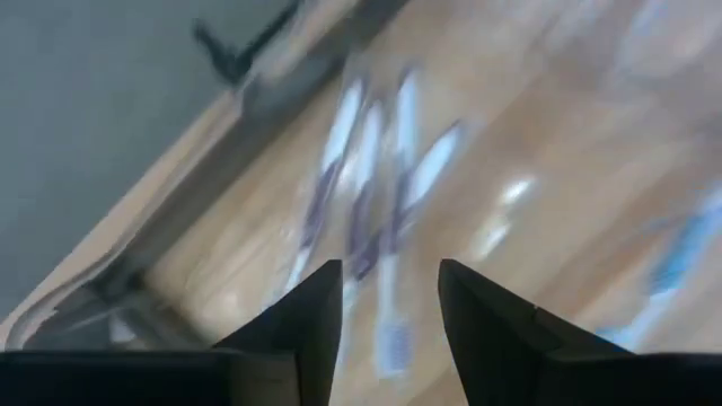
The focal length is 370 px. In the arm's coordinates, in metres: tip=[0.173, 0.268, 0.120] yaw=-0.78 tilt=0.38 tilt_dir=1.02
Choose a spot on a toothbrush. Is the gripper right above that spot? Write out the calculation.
Toothbrush: at (693, 240)
Where the gripper would land: (398, 240)
Offset right in the picture ≈ 0.187 m
Offset up in the picture ≈ -0.001 m
Picture right, in the arm's axes = (cos(yaw), sin(yaw)) = (cos(-0.78), sin(-0.78)) = (0.711, -0.703)
Picture up, in the arm's axes = (-sin(yaw), cos(yaw)) = (0.703, 0.711)
Move = offset right · picture right + offset up · picture up = 0.187 · (0.711, -0.703) + (-0.001) · (0.703, 0.711) = (0.132, -0.132) m
Goal = tip + move = (0.173, 0.268) + (0.132, -0.132) = (0.305, 0.136) m
Distance to move = √(0.132² + (-0.132)²) = 0.187 m
Lined up (within 0.02 m)? 0.187 ≥ 0.02, so no
